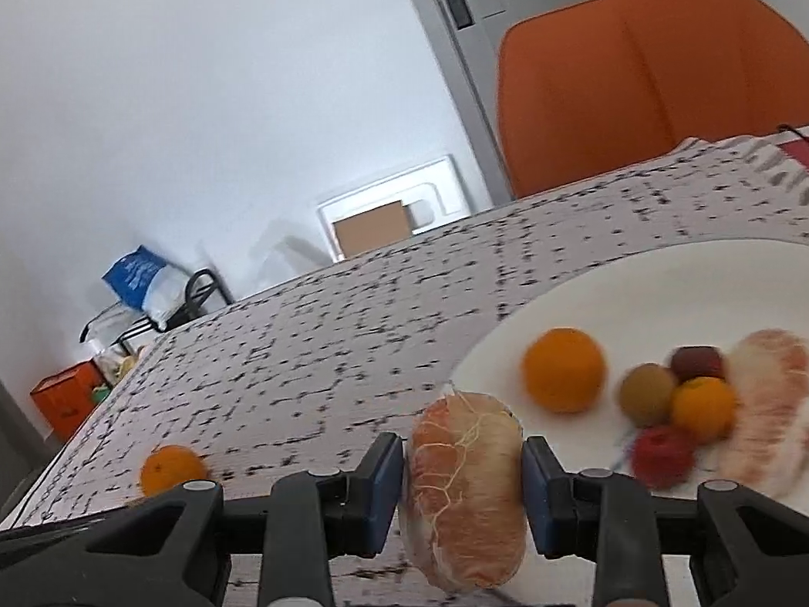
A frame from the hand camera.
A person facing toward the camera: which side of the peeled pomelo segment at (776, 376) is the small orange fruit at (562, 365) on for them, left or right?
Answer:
right
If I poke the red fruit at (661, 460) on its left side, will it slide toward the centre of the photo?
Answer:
no
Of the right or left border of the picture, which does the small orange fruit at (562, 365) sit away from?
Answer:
left
